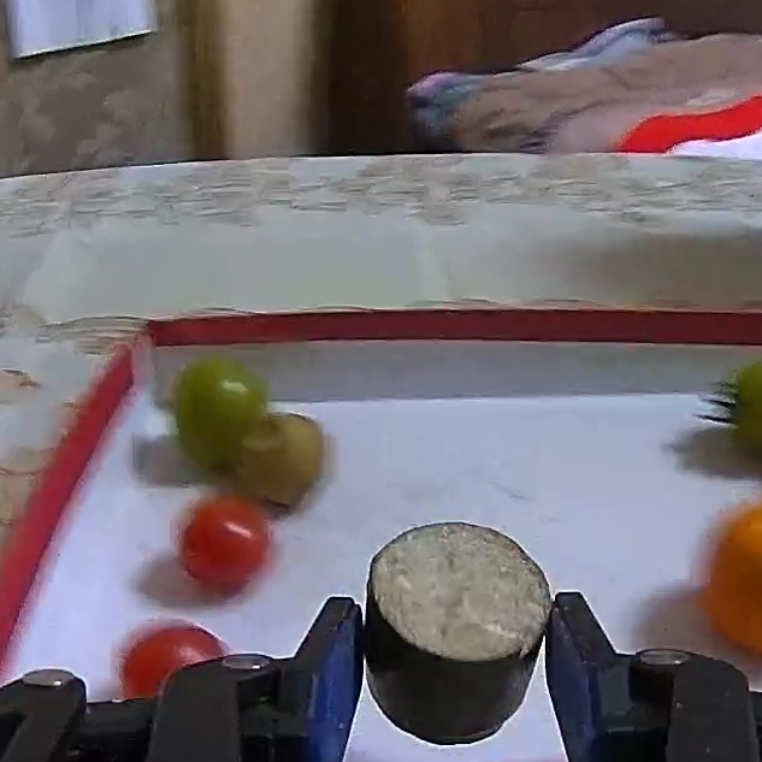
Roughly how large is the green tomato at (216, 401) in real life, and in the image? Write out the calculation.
Actual span: about 3.3 cm
Edges: (186, 453), (239, 363)
Apparent span = sqrt((239 - 186)^2 + (453 - 363)^2) = 104 px
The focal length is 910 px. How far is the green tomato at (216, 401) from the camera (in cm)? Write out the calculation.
Depth = focal length * actual span / apparent span = 910 * 3.3 / 104 = 28.9 cm
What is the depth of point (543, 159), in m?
0.624
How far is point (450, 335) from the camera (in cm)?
32.5
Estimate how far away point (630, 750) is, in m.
0.098
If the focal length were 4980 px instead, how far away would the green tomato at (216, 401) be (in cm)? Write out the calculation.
Depth = focal length * actual span / apparent span = 4980 * 3.3 / 104 = 158.0 cm
